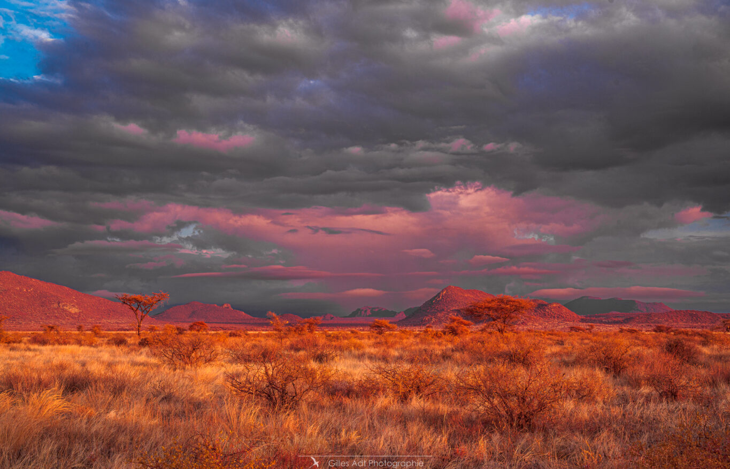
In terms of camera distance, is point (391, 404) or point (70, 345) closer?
point (391, 404)

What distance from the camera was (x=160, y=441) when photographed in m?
5.62

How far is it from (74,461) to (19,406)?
3.10 m

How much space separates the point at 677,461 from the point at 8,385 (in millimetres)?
13795

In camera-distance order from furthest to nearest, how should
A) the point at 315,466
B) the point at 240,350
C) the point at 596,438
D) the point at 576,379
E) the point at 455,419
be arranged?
the point at 240,350, the point at 576,379, the point at 455,419, the point at 596,438, the point at 315,466

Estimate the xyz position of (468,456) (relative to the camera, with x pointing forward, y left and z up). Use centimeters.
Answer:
(549, -150, -324)

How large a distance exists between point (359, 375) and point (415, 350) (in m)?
9.55

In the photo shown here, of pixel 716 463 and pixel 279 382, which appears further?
pixel 279 382

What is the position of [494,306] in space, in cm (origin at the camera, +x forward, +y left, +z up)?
(4259, -1470, -811)

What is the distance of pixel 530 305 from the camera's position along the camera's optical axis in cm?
4162

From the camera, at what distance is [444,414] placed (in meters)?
7.71

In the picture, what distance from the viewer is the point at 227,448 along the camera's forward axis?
501 centimetres

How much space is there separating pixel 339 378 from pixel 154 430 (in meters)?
6.58

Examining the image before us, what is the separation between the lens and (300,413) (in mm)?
7688

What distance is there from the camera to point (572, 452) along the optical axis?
5.73 meters

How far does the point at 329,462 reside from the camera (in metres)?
5.11

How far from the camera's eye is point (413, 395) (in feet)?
31.2

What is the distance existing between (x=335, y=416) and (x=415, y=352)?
1411cm

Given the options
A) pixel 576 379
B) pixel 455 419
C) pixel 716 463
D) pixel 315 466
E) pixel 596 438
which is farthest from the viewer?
pixel 576 379

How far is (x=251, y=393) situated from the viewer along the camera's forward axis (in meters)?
8.47

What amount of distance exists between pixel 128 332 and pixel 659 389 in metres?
79.0

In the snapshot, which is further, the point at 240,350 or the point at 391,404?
the point at 240,350

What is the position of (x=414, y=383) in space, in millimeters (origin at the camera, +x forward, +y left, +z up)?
(9766, -1276, -3857)
